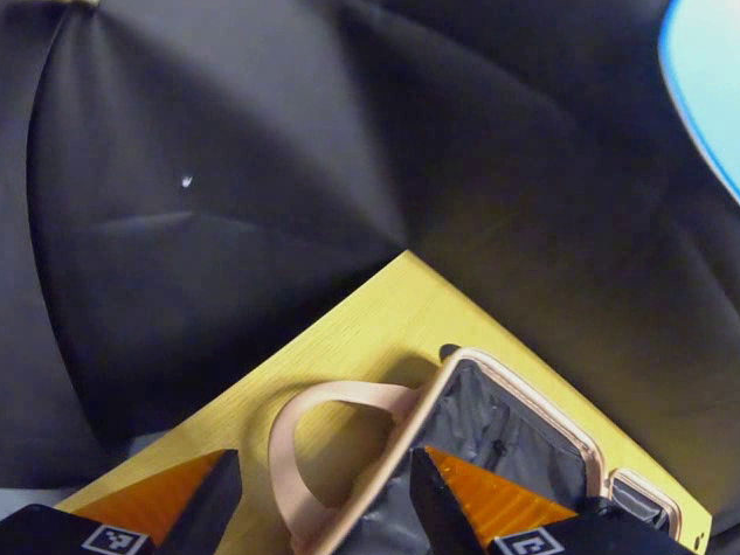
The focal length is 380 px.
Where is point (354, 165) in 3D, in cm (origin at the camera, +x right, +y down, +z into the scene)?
(-1.6, -14.7, 42.0)

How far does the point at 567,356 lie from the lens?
1.299 feet

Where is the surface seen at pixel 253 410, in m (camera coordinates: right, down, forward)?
(-0.082, 0.107, 0.245)

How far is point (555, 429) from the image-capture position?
12.07 inches

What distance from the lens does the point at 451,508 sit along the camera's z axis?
0.319 ft

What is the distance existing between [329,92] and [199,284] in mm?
316

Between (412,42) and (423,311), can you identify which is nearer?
(412,42)

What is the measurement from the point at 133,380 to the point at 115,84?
0.48 meters

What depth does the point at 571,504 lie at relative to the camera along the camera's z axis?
24.6 cm

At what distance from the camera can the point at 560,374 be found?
420 mm

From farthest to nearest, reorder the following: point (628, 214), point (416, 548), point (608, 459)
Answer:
1. point (608, 459)
2. point (628, 214)
3. point (416, 548)

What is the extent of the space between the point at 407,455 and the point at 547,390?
274 millimetres

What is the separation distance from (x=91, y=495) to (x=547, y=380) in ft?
1.54

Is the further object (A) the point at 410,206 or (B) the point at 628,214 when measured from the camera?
(A) the point at 410,206

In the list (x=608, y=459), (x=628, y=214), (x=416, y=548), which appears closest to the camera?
(x=416, y=548)

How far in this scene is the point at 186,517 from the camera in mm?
82

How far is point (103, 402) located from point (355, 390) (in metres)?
0.48

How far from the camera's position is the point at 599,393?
0.40 metres

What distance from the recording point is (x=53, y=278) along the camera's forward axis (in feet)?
1.12

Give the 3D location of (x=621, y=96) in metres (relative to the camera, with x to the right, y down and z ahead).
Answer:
(0.202, -0.162, 0.213)

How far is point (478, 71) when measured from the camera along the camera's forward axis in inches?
10.30

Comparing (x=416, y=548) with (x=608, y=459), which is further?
(x=608, y=459)

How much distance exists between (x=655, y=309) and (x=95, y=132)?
60.1 cm
